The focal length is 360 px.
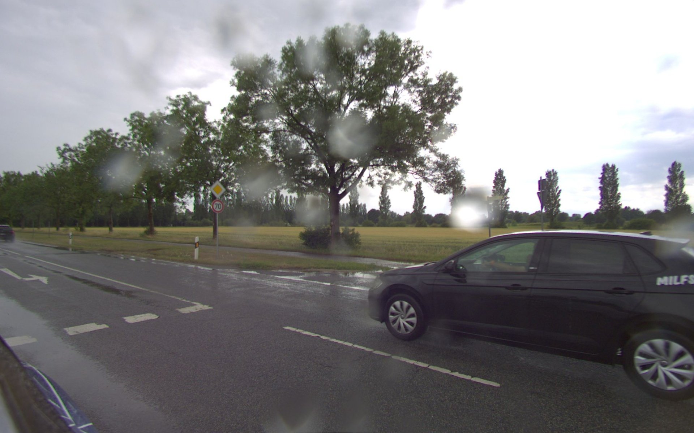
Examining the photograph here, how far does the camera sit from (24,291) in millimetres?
8019

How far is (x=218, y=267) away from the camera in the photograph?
13.7 meters

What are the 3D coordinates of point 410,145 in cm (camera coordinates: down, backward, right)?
(-289, -1535, 293)

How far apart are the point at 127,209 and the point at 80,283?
40130 mm

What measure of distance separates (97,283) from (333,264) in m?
7.38

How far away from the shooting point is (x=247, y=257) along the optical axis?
58.2 ft

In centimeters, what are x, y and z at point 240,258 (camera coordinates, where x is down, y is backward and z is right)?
(200, -1724, -485)

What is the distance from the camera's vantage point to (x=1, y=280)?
9795 mm

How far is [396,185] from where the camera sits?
24210mm

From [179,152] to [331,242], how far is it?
1999 cm

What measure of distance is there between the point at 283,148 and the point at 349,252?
7.09m

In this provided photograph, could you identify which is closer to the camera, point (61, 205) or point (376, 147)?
point (376, 147)

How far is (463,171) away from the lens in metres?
19.2

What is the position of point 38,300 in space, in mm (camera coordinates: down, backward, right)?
(1625, -7042, -5925)

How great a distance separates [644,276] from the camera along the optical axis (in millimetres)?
3232

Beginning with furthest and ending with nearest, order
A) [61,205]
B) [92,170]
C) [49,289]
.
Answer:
[61,205]
[92,170]
[49,289]

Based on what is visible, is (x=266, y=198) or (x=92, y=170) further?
(x=92, y=170)

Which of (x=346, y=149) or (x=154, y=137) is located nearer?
(x=346, y=149)

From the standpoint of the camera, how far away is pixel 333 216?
21520 millimetres

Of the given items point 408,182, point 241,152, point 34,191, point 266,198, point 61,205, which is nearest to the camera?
point 408,182

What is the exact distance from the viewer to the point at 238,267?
44.7ft

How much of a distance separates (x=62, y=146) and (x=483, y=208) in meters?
37.8

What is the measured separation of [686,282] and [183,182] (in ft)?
94.4
